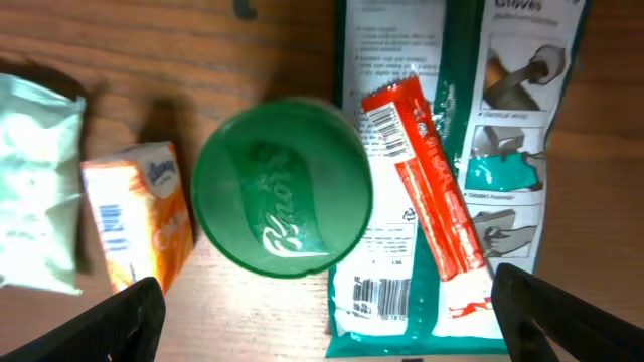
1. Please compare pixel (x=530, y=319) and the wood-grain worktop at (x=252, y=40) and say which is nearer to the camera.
Pixel (x=530, y=319).
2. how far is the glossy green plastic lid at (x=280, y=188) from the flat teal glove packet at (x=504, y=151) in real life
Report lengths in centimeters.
13.9 cm.
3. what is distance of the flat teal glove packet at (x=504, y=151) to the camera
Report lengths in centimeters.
18.3 cm.
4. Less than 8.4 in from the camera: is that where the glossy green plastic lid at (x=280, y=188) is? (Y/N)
Y.
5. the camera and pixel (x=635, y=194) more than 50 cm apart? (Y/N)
N.
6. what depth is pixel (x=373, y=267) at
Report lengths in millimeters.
208 mm.
